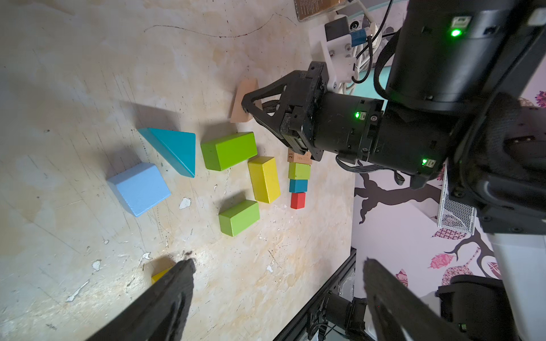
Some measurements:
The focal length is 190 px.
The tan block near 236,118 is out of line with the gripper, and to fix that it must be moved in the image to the right.
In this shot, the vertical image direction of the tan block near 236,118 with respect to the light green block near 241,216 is up.
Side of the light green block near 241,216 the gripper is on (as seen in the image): right
